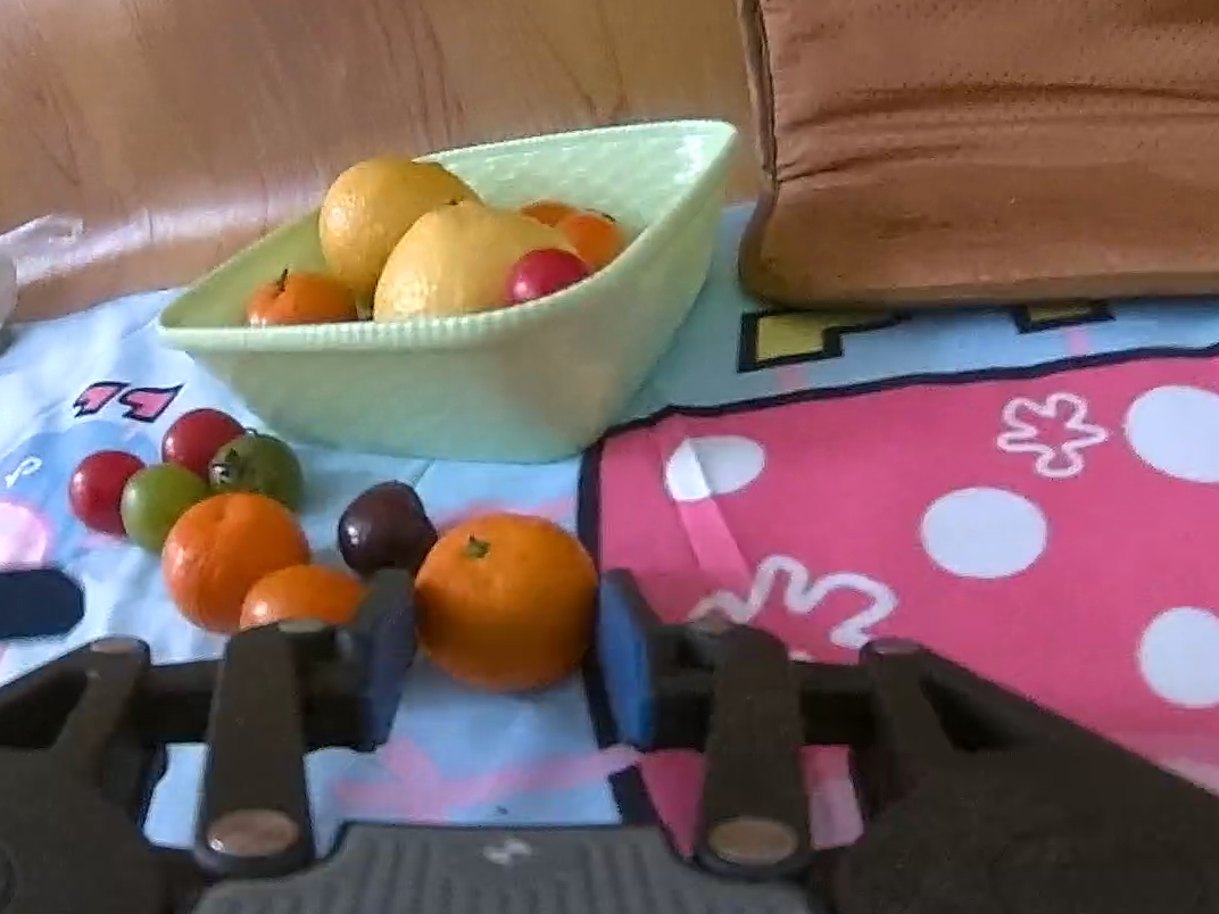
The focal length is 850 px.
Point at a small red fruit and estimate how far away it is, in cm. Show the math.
Pixel: (544, 273)
Edges: (506, 286), (579, 258)
Size in the image = sqrt((579 - 506)^2 + (286 - 258)^2) = 78 px
Physical size: about 1.9 cm
Depth = focal length * physical size / size in the image = 850 * 1.9 / 78 = 20.7 cm
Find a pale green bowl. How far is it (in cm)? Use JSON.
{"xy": [531, 381], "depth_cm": 20.9}
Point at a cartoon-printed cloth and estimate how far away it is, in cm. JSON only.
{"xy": [1162, 520], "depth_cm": 14.1}
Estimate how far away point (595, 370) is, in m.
0.215
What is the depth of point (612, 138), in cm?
32.8
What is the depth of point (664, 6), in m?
0.370
